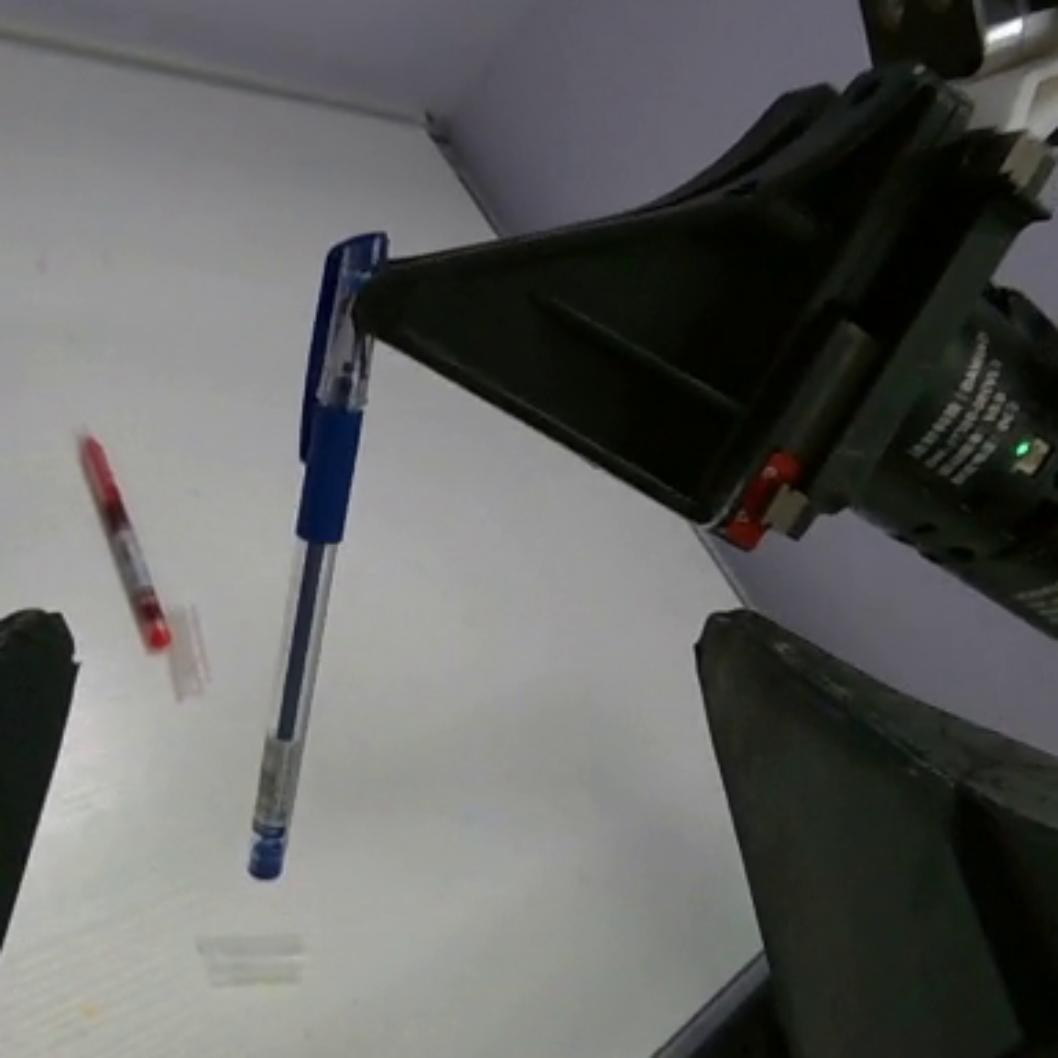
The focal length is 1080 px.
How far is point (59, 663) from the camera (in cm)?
15.1
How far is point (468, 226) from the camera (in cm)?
91.9
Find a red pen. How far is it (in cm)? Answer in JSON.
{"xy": [149, 614], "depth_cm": 49.1}
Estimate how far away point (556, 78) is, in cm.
95.5
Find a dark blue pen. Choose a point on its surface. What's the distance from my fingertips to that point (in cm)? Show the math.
Where the fingertips would meet: at (380, 630), depth ≈ 14.9 cm
Dark blue pen: at (339, 361), depth ≈ 22.2 cm
Ahead = object depth - fingertip depth = 22.2 - 14.9 = 7.3 cm
Right of the fingertips ≈ -1.1 cm
Down from the fingertips ≈ -4.7 cm
Total distance = sqrt(ahead^2 + right^2 + down^2) = sqrt(7.3^2 + (-1.1)^2 + (-4.7)^2) = 8.8 cm
